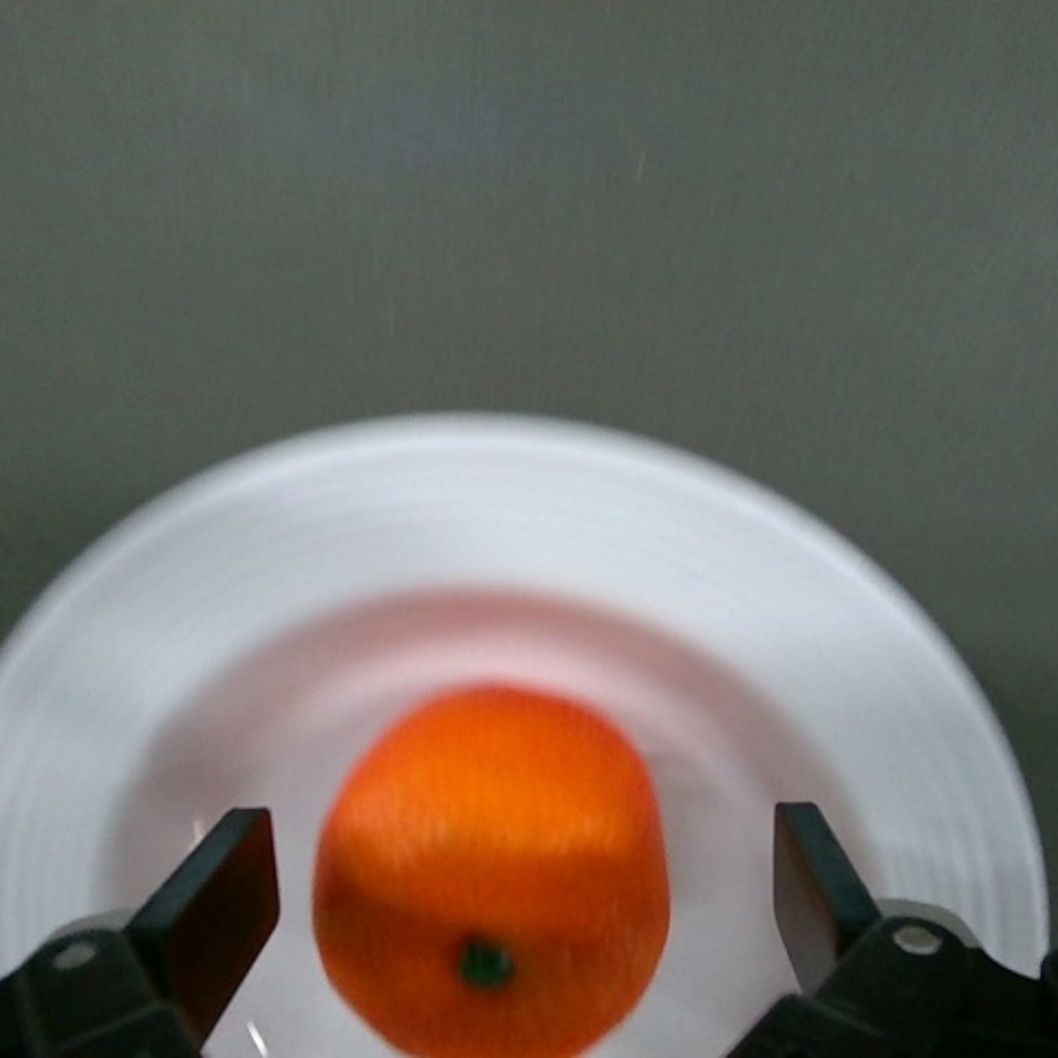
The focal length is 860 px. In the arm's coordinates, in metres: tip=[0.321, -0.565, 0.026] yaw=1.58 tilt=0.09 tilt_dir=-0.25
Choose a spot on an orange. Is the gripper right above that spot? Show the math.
Orange: pixel (490, 909)
Where the gripper would land: (528, 861)
Offset right in the image ≈ -0.003 m
Offset up in the image ≈ 0.008 m, ignoring height (the point only appears below the landing spot because of the viewpoint)
Image right, in the arm's axes = (cos(yaw), sin(yaw)) = (cos(1.58), sin(1.58)) = (-0.009, 1.000)
Image up, in the arm's axes = (-sin(yaw), cos(yaw)) = (-1.000, -0.009)
Move = offset right × image right + offset up × image up = -0.003 × (-0.009, 1.000) + 0.008 × (-1.000, -0.009) = (-0.008, -0.003) m
New position = tip + move = (0.321, -0.565) + (-0.008, -0.003) = (0.313, -0.568) m
Distance to move = √((-0.008)² + (-0.003)²) = 0.009 m
Lined up (within 0.02 m)? 0.009 < 0.02, so yes
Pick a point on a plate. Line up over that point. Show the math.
Plate: pixel (225, 651)
Where the gripper would land: (528, 861)
Offset right in the image ≈ -0.059 m
Offset up in the image ≈ 0.041 m
Image right, in the arm's axes = (cos(yaw), sin(yaw)) = (cos(1.58), sin(1.58)) = (-0.009, 1.000)
Image up, in the arm's axes = (-sin(yaw), cos(yaw)) = (-1.000, -0.009)
Move = offset right × image right + offset up × image up = -0.059 × (-0.009, 1.000) + 0.041 × (-1.000, -0.009) = (-0.040, -0.059) m
New position = tip + move = (0.321, -0.565) + (-0.040, -0.059) = (0.281, -0.624) m
Distance to move = √((-0.040)² + (-0.059)²) = 0.071 m
Lined up already (within 0.02 m)? 0.071 ≥ 0.02, so no
